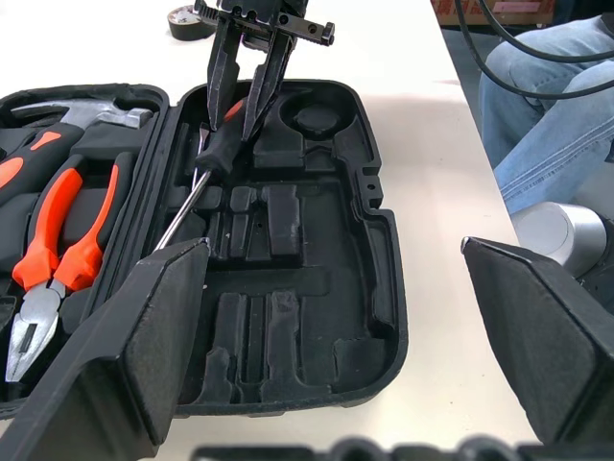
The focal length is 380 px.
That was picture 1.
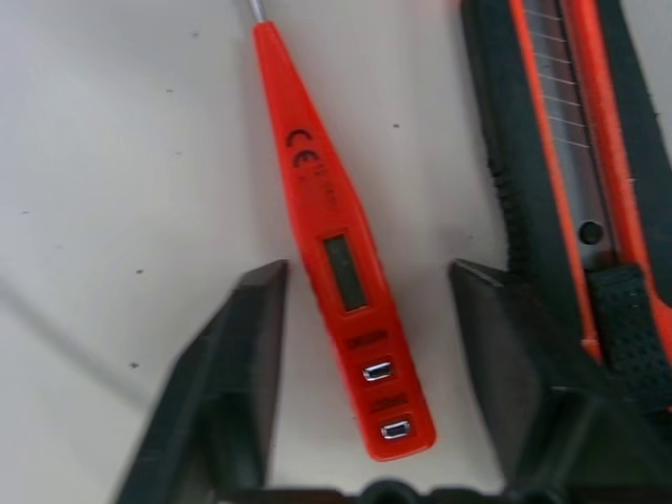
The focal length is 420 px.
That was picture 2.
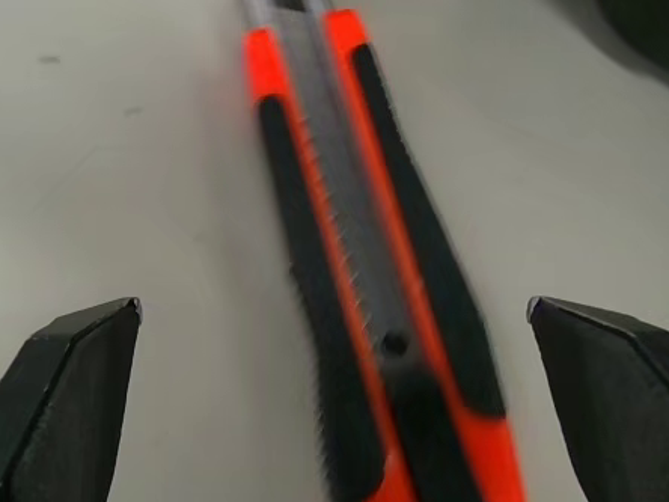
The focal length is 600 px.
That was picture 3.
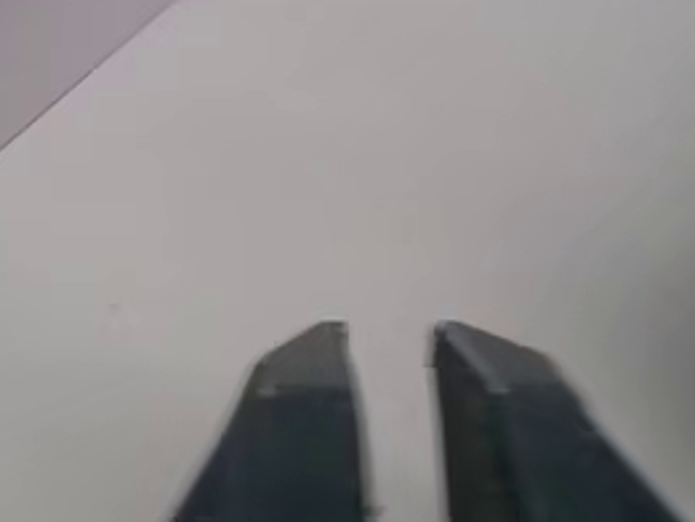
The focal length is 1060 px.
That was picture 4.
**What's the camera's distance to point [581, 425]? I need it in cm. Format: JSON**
{"result_cm": 7.5}

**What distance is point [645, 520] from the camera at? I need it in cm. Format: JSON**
{"result_cm": 6.8}

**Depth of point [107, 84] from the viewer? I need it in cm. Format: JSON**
{"result_cm": 24.7}

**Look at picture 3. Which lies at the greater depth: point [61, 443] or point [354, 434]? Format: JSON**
{"result": "point [354, 434]"}

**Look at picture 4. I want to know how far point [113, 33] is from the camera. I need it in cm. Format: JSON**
{"result_cm": 26.5}

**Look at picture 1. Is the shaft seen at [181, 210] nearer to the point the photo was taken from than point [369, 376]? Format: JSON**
{"result": false}

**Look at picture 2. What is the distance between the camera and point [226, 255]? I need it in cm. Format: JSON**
{"result_cm": 9.8}

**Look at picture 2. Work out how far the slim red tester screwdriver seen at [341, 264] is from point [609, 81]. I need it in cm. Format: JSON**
{"result_cm": 6.8}

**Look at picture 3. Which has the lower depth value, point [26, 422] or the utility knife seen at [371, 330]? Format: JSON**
{"result": "point [26, 422]"}

